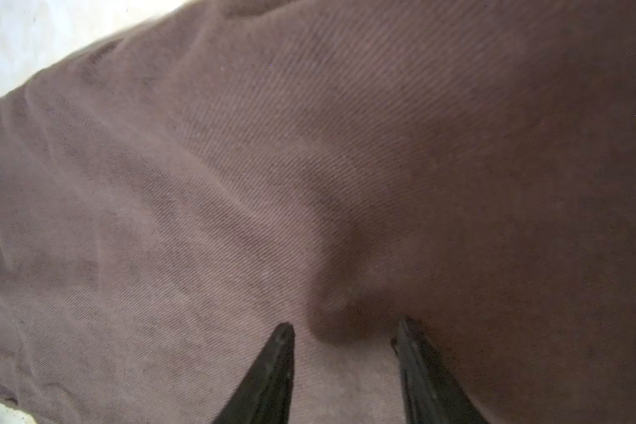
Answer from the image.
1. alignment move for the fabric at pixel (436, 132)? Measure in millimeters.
right: 27, up: 65
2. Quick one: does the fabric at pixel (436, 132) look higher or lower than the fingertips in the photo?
higher
